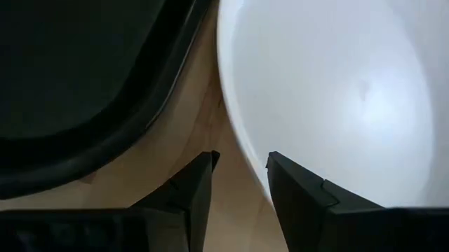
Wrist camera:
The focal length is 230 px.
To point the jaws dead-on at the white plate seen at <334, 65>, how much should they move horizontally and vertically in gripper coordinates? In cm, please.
right: 7.7 cm, up: 3.8 cm
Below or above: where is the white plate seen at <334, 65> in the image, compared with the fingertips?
above
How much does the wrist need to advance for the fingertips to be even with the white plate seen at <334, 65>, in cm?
9.1 cm
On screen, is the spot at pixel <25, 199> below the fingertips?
yes
